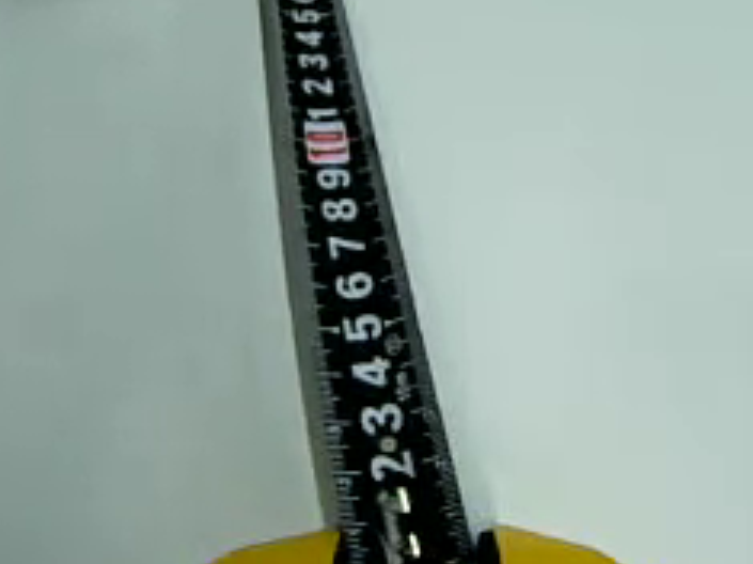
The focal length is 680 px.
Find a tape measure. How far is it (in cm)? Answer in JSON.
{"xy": [379, 434], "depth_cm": 12.9}
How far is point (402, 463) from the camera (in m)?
0.13
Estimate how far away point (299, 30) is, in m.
0.20
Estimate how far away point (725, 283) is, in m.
0.15
